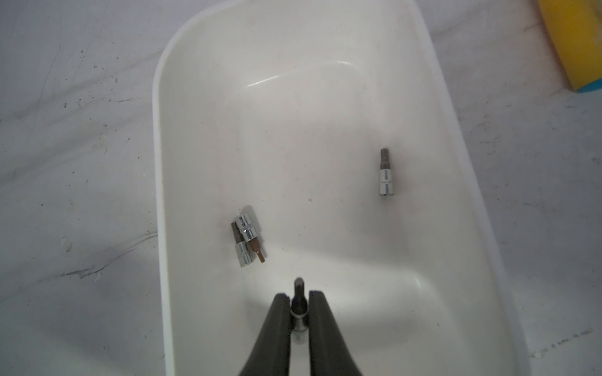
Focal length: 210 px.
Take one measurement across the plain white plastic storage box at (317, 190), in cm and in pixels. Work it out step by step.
Physical span ≈ 16.5 cm
Edge pixels: (156, 197), (477, 184)
Span in pixels = √((477 − 156)² + (197 − 184)²) = 321 px
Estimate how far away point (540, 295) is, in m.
0.139
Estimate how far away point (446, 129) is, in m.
0.103
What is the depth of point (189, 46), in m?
0.144
